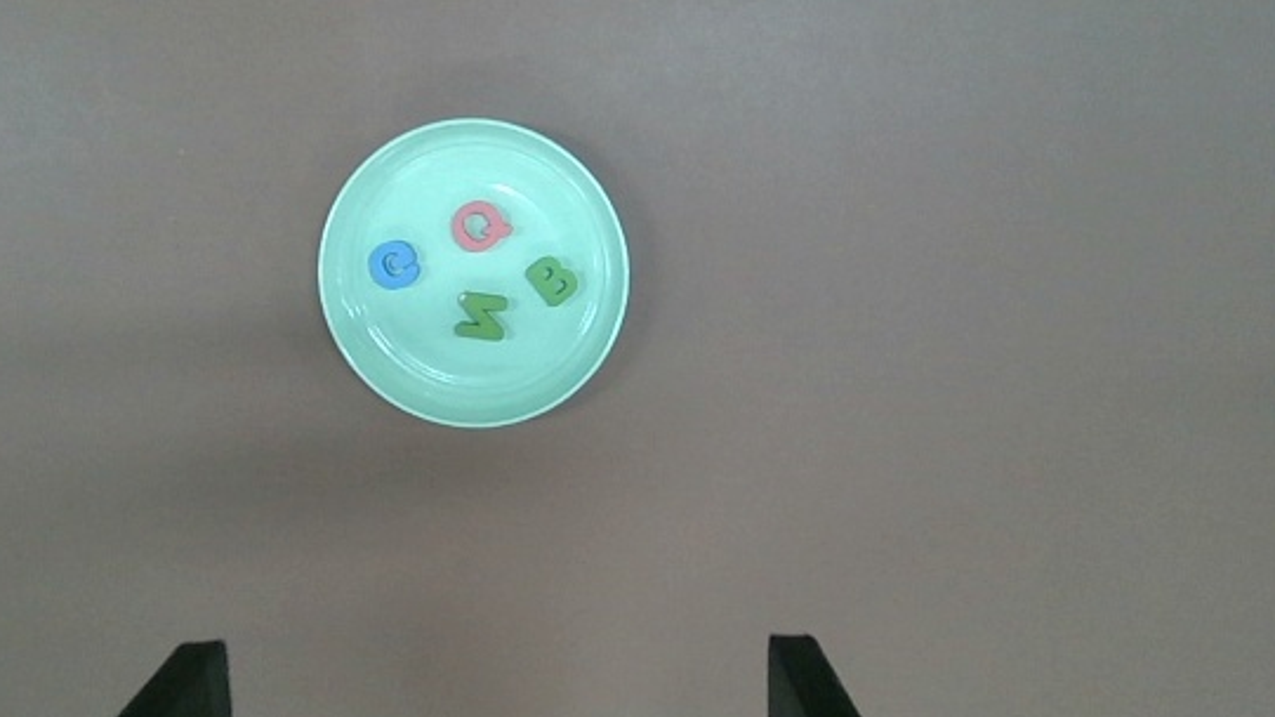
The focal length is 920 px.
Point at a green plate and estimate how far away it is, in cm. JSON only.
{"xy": [432, 376], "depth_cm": 61.0}
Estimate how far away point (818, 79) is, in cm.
57.8
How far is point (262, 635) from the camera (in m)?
0.655
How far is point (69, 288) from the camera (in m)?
0.613
